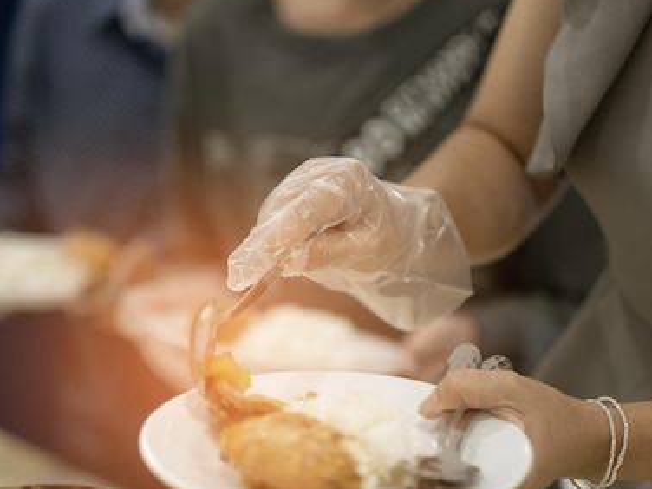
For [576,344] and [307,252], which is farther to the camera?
[576,344]

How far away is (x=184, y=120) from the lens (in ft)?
7.64

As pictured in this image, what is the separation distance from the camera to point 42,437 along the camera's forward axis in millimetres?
3377

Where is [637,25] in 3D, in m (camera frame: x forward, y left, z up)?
(1.26, -0.32, 0.22)

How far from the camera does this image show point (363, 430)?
0.98 m

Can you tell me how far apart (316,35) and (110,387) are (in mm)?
1120

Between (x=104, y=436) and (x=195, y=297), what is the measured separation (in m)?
0.90

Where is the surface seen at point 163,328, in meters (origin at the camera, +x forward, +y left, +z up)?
(2.03, 0.27, -0.14)

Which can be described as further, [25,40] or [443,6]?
[25,40]

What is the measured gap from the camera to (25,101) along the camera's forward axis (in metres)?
2.87

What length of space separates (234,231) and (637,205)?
1045 millimetres

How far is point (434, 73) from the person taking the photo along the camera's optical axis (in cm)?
199

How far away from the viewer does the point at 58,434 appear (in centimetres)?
331

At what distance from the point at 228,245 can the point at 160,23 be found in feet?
2.45

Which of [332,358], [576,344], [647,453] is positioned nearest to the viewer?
[647,453]

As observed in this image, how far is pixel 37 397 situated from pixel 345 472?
8.41 ft

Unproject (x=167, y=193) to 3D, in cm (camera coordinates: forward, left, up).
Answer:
(247, 32, 10)

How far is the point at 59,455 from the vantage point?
3.26 metres

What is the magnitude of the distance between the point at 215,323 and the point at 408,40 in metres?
1.05

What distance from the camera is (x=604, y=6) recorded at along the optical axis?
4.22 feet

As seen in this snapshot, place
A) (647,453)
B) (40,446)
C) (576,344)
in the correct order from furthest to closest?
(40,446), (576,344), (647,453)

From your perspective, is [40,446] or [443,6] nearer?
[443,6]

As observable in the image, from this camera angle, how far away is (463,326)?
6.12 ft
